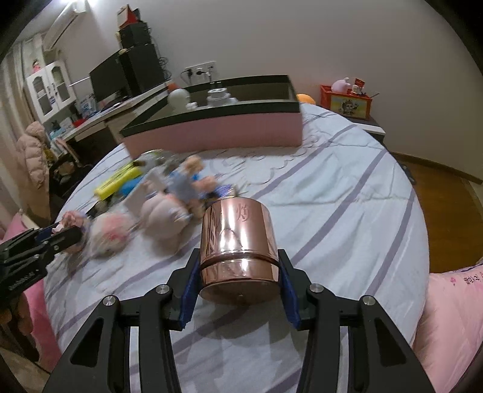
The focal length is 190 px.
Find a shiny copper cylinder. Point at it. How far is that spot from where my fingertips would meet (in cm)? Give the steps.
Where the fingertips would meet: pixel (239, 258), depth ≈ 12.9 cm
Shiny copper cylinder: pixel (238, 257), depth ≈ 8.7 cm
Ahead = object depth − fingertip depth = 8.7 − 12.9 = -4.2 cm
Right of the fingertips ≈ -0.1 cm
Down from the fingertips ≈ -1.3 cm
Total distance = √(ahead² + right² + down²) = √((-4.2)² + (-0.1)² + (-1.3)²) = 4.4 cm
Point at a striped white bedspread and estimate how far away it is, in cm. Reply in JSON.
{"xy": [343, 205], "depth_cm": 14.3}
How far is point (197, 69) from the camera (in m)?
1.073
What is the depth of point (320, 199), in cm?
15.2
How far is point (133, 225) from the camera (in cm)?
17.2
